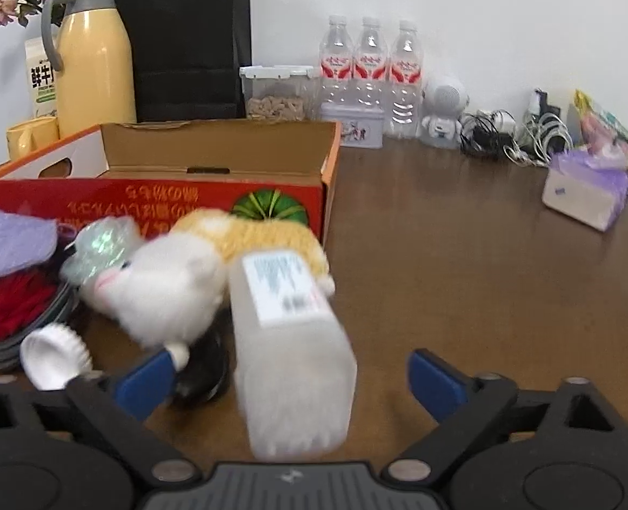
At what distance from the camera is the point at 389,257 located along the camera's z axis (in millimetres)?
326

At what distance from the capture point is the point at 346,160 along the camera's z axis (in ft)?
1.865

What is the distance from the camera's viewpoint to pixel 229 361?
8.07 inches

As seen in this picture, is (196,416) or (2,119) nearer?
(196,416)

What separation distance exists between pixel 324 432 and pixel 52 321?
162 millimetres

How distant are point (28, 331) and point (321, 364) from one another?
0.167 meters

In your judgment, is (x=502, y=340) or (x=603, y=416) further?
(x=502, y=340)

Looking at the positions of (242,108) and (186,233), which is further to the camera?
(242,108)

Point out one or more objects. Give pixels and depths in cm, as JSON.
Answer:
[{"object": "red cardboard box", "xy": [206, 192], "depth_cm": 26.8}, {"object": "frosted plastic box", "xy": [292, 349], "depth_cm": 14.0}]

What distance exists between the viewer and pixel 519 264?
0.324 m

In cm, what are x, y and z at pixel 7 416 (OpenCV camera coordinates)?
(-6.8, 3.6, 6.5)

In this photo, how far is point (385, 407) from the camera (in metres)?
0.193

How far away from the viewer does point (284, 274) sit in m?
0.177

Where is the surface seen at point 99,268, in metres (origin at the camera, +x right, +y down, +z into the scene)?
(-0.124, 0.008, 0.211)

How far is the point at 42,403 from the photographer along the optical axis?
7.0 centimetres

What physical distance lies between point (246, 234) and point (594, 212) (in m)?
0.423

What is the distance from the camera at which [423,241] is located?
355 mm

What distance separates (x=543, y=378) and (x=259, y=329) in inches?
6.99
